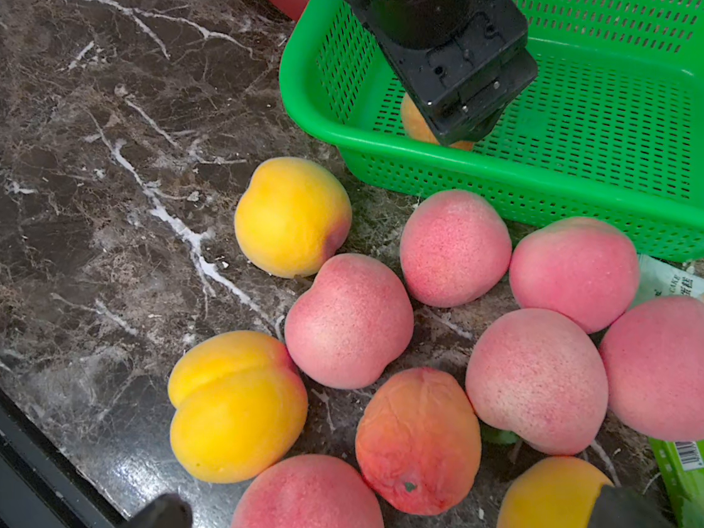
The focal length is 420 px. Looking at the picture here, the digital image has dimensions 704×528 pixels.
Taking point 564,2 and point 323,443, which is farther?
point 564,2

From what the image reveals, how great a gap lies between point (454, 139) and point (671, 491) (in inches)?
9.81

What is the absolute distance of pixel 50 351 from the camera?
1.126 feet

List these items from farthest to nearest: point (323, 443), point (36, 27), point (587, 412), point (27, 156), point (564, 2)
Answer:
point (36, 27), point (27, 156), point (564, 2), point (323, 443), point (587, 412)

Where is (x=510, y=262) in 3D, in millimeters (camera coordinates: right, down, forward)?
(111, -1, 283)

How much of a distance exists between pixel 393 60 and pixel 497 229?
116 millimetres

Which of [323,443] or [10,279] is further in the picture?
[10,279]

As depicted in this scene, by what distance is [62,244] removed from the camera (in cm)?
38.0

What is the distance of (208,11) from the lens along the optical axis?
0.480 meters

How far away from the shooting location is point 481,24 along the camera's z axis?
0.222 meters

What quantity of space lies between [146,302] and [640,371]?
34.9 centimetres

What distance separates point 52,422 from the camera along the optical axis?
32.1 cm

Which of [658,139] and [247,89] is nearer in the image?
[658,139]

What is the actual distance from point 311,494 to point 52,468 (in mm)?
204

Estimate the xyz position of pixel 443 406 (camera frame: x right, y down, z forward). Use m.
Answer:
(0.052, 0.074, 0.229)

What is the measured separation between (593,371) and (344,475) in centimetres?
14.7

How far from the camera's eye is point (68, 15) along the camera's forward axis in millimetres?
499

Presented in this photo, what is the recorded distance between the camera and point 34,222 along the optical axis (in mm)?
393

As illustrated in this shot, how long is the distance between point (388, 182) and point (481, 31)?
13.8cm

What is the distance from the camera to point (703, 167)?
336mm

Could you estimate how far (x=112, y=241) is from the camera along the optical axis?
37.6cm

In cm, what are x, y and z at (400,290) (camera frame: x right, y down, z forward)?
(3.3, 1.6, 27.0)

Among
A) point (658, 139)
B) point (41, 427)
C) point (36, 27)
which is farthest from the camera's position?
point (36, 27)
